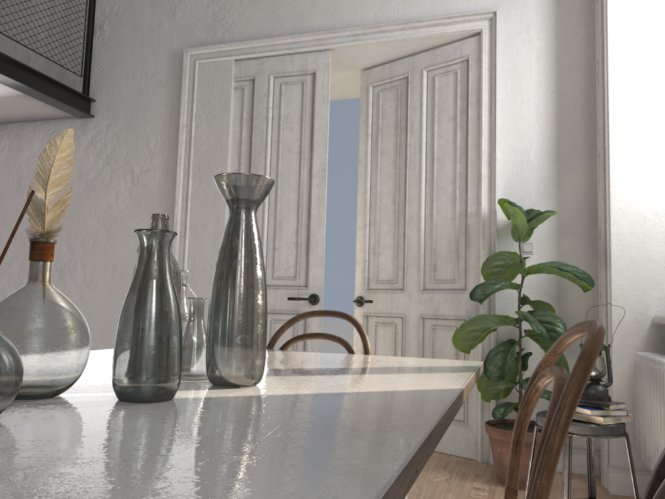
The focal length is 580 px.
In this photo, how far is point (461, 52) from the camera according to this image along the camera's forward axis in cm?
398

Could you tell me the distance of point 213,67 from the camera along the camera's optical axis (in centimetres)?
450

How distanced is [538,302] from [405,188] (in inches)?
52.1

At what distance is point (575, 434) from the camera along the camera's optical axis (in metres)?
2.18

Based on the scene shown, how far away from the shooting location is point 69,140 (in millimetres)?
986

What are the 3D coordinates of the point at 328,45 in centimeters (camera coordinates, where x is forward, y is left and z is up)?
(420, 3, 152)

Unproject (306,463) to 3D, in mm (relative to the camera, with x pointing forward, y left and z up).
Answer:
(537, 24, -195)

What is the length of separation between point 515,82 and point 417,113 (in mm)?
713

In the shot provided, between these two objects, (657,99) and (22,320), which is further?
(657,99)

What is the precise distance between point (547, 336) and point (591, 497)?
2.61ft

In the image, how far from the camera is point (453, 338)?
3499 millimetres

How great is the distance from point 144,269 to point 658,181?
3085 mm

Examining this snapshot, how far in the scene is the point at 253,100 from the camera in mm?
4396

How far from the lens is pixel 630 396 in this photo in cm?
307

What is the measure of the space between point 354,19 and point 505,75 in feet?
3.84

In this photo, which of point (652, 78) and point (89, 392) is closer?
point (89, 392)

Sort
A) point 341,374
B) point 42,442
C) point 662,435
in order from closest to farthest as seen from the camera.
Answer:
1. point 42,442
2. point 341,374
3. point 662,435

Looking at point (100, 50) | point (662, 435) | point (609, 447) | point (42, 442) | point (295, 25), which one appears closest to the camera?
point (42, 442)

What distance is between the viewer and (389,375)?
1295mm

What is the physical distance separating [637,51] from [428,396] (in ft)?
9.99

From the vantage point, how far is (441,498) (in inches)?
113

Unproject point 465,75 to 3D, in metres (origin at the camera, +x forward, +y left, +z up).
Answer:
(3.96, -0.91, 1.23)

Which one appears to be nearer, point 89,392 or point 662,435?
point 89,392
